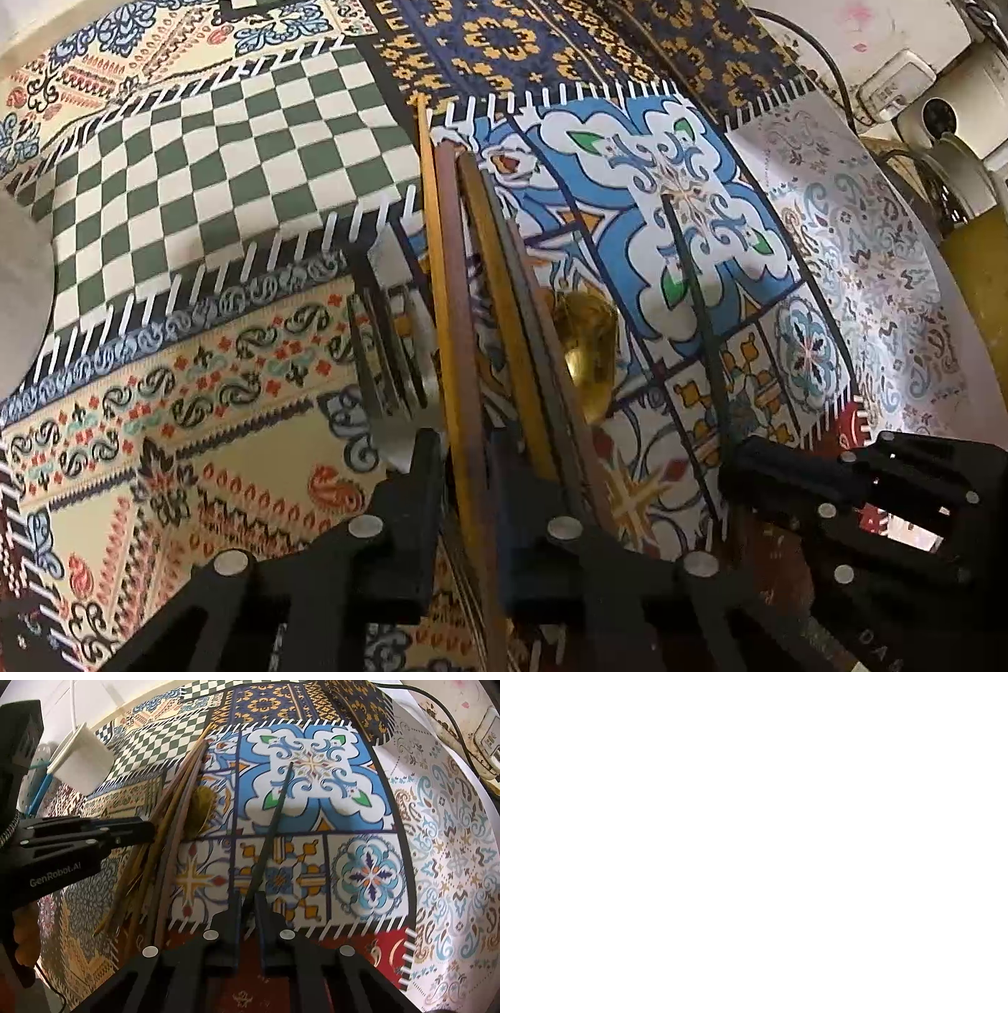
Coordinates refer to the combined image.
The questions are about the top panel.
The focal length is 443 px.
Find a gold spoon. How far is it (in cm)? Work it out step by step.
Location: (589, 337)
Edge pixels: (574, 290), (611, 400)
Size in pixels = sqrt((611 - 574)^2 + (400 - 290)^2) = 116 px
Physical size ≈ 4.0 cm
Distance from the camera = focal length * physical size / size in pixels = 443 * 4.0 / 116 = 15.3 cm
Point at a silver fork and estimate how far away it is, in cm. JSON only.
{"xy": [388, 358], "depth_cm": 14.0}
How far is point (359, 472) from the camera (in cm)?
12.8
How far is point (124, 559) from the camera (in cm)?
10.0
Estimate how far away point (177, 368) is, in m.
0.124
